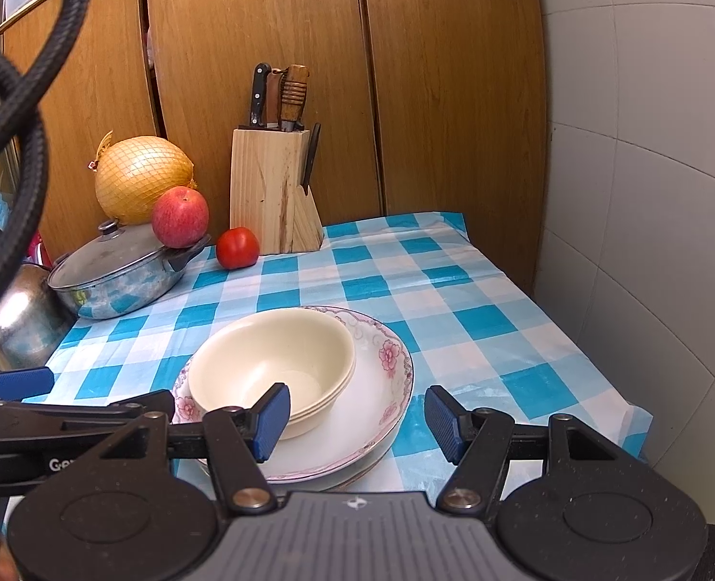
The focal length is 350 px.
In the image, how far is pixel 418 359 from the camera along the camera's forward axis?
33.8 cm

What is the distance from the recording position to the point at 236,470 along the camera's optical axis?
6.3cm

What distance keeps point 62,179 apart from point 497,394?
84.8 centimetres

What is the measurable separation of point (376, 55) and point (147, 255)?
0.496 m

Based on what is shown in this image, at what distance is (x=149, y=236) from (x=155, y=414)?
48.6 cm

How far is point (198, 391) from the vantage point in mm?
215

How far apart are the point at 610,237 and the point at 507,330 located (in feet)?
1.255

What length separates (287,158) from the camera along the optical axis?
1.714 feet

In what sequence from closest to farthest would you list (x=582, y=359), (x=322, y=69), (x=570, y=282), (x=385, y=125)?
(x=582, y=359) < (x=322, y=69) < (x=385, y=125) < (x=570, y=282)

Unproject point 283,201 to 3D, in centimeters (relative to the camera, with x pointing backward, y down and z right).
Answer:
(-55.7, -14.4, -11.8)

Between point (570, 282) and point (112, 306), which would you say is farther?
point (570, 282)

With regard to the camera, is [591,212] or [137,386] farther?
[591,212]

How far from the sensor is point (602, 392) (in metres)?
0.265

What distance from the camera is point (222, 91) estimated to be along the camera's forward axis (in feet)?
1.726

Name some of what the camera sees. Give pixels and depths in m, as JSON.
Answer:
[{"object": "floral plates", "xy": [377, 398], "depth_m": 0.264}]

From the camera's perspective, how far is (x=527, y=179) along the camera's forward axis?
27.34 inches

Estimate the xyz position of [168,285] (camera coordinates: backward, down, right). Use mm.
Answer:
(-498, -11, -290)

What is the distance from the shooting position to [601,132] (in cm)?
49.6
